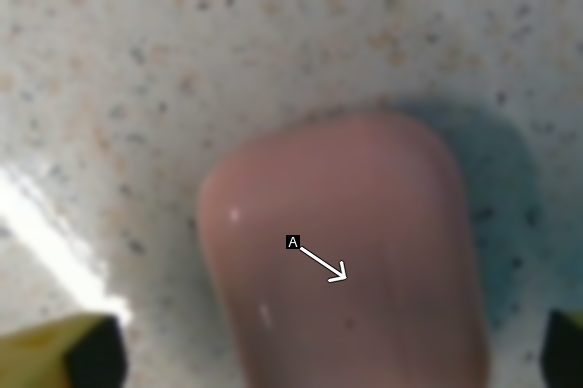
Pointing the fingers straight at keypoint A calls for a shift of 0.002 meters to the right and 0.015 meters up.
